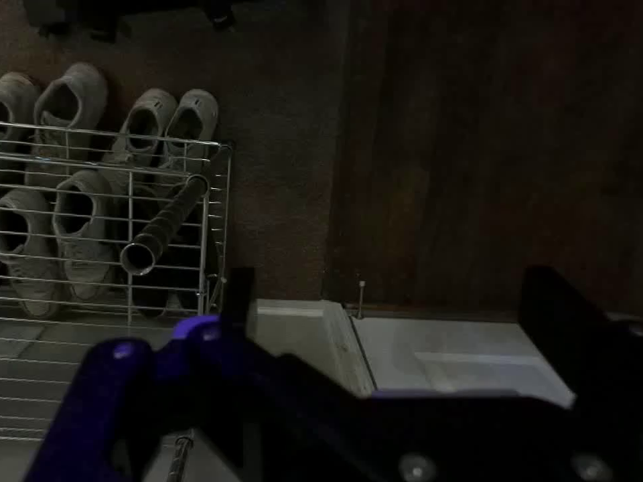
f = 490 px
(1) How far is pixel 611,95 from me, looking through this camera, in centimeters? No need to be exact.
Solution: 120 cm
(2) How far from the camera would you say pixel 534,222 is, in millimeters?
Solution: 1292 mm
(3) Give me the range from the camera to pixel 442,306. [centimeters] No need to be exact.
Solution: 133 cm
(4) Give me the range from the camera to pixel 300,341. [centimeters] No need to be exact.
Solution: 111 cm
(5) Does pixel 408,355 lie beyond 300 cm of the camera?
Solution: No
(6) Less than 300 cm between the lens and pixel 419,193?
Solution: Yes
